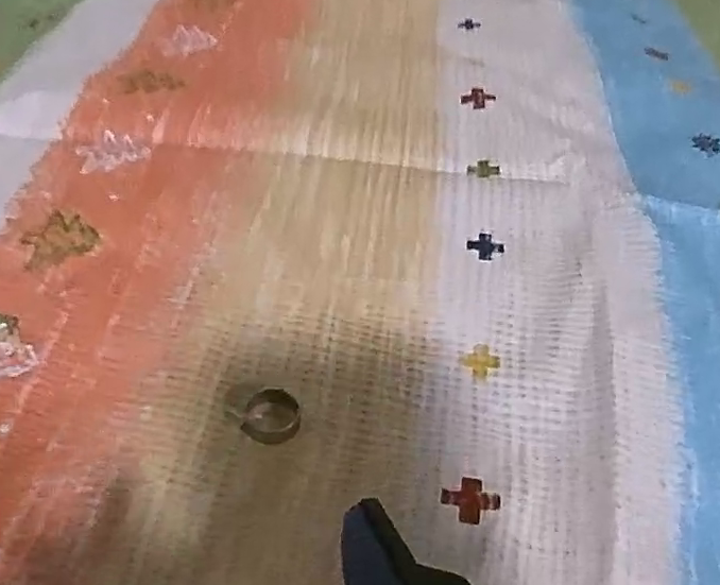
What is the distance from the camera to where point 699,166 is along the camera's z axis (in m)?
0.335

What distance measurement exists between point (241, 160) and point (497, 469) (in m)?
0.194

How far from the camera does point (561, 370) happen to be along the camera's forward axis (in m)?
0.242

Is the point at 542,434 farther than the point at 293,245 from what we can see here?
No

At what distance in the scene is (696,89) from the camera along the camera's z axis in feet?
1.291

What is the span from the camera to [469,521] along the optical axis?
200 millimetres

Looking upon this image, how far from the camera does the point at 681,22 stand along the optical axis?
18.58 inches

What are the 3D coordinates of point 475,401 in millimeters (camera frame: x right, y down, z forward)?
(43, 38, 234)

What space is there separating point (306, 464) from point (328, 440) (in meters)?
0.012

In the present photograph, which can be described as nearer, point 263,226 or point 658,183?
point 263,226

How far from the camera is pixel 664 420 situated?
228 millimetres

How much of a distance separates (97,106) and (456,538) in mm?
306

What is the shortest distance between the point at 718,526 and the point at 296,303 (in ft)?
0.611

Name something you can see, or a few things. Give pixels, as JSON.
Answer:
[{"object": "metal ring", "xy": [268, 413]}]

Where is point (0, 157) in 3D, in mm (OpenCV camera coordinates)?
(-197, -81, 322)

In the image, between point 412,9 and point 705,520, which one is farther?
point 412,9

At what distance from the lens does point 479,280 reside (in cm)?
27.1

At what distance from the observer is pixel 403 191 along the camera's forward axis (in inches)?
12.03
